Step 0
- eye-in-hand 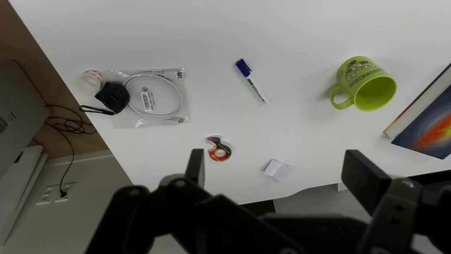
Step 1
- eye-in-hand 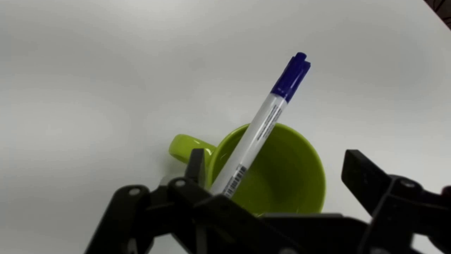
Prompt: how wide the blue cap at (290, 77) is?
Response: 1.4 cm

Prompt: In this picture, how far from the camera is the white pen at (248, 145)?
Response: 16.7 cm

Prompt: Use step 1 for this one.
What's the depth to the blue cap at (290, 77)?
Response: 17.7 cm

